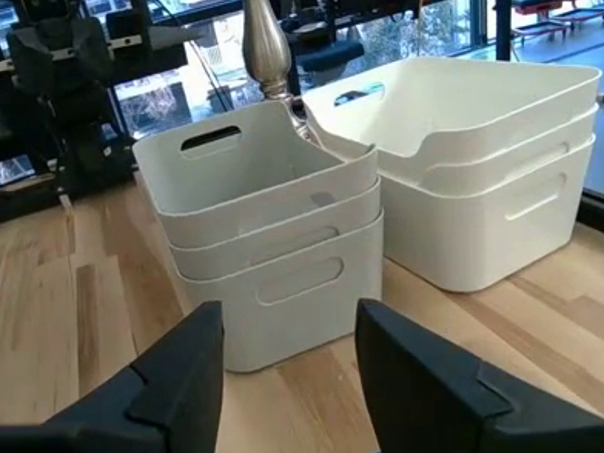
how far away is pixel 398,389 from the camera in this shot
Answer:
Pixel 398,389 sits about 3.3in away.
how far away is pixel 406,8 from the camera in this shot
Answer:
Pixel 406,8 sits about 100.3in away.
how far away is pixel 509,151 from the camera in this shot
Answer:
Pixel 509,151 sits about 12.9in away.
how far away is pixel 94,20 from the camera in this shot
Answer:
Pixel 94,20 sits about 19.0in away.
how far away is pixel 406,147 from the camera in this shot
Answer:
Pixel 406,147 sits about 20.1in away.
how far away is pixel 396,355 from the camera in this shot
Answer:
Pixel 396,355 sits about 3.4in away.
